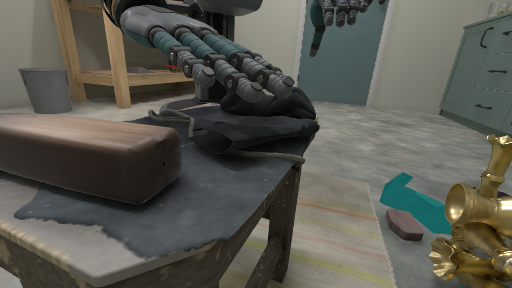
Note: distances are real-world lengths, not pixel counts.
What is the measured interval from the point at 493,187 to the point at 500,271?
0.577 feet

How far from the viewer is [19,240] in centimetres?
9.6

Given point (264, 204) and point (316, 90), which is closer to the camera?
point (264, 204)

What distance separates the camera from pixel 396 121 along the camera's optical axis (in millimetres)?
1854

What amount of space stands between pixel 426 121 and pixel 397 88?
60.3 centimetres

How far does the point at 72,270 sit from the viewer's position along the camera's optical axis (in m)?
0.085

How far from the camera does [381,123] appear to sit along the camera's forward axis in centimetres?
175.1

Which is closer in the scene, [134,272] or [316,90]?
[134,272]

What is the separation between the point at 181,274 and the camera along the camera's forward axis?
9.9 cm

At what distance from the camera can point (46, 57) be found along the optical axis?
1675mm

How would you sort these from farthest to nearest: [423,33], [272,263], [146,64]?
[146,64], [423,33], [272,263]

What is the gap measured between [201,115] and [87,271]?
25.0cm

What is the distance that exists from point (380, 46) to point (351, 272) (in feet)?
8.167

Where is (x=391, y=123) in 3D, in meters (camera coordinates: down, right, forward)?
(-0.161, 1.064, 1.771)

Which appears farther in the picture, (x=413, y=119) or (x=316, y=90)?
(x=316, y=90)

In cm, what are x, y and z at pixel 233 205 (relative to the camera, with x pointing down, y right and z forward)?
(3.4, -1.2, 12.3)

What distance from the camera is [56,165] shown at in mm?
118

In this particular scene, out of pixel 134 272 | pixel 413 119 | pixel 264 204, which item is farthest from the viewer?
pixel 413 119

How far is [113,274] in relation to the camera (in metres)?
0.083

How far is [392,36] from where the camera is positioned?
2259mm

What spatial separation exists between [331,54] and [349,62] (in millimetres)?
212

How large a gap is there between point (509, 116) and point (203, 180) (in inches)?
78.35

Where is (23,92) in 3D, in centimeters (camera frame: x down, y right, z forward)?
(-36.1, -162.9, 158.1)
